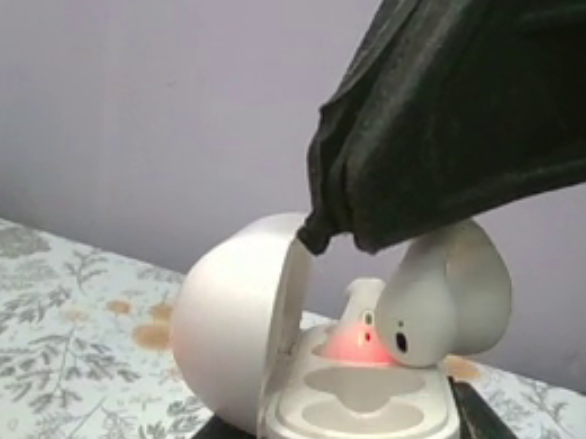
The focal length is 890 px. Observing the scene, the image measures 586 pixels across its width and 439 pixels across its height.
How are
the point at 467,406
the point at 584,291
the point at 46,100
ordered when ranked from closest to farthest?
the point at 467,406 < the point at 584,291 < the point at 46,100

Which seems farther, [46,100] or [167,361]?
[46,100]

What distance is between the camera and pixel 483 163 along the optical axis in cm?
11.9

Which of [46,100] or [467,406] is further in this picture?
[46,100]

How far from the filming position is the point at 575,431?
2.111ft

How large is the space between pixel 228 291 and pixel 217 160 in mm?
702

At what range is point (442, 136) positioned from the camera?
4.51 inches

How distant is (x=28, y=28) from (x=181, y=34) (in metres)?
0.152

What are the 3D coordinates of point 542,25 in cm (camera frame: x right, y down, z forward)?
(3.4, -2.6, 11.8)

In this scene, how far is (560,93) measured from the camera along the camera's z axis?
12.3 cm

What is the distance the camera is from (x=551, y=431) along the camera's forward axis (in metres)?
0.642

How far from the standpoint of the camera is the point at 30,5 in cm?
82.4

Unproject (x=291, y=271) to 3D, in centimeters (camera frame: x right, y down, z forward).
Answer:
(0.0, 0.7, 11.4)

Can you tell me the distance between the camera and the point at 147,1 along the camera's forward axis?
0.784 metres

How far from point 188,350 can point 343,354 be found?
0.083ft

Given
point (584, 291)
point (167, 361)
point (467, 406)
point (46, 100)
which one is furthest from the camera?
point (46, 100)

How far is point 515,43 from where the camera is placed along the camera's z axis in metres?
0.117

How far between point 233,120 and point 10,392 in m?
0.308

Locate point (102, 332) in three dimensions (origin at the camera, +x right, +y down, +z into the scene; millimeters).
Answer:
(-144, 87, 687)

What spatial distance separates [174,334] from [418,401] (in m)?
0.033

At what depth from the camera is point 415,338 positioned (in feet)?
0.405
